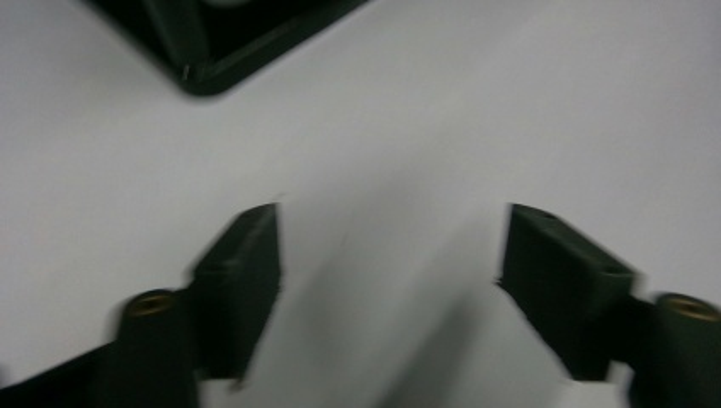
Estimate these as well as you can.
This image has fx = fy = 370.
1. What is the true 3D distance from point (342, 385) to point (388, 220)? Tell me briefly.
0.058 metres or so.
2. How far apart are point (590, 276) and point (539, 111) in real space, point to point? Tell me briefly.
Estimated: 0.123 metres.
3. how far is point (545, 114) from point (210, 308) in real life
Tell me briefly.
I get 0.159 metres.
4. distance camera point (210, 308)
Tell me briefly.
Roughly 0.065 metres from the viewpoint.
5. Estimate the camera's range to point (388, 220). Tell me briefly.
Depth: 0.138 metres.
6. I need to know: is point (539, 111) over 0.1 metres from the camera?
Yep.
